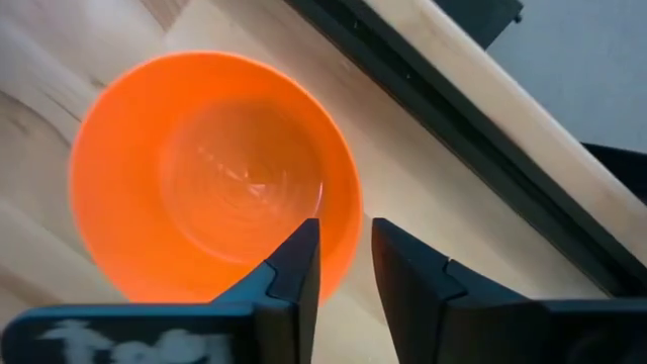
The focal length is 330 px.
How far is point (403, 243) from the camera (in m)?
0.085
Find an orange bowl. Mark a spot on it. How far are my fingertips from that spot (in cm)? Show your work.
Where the fingertips would meet: pixel (353, 237), depth ~ 10.9 cm
Orange bowl: pixel (212, 160), depth ~ 17.4 cm
Ahead = object depth - fingertip depth = 17.4 - 10.9 = 6.5 cm
Right of the fingertips ~ -6.8 cm
Down from the fingertips ~ -2.9 cm
Straight-line distance = sqrt(ahead**2 + right**2 + down**2) = sqrt(6.5**2 + (-6.8)**2 + (-2.9)**2) = 9.8 cm
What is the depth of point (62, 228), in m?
0.193
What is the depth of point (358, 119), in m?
0.166
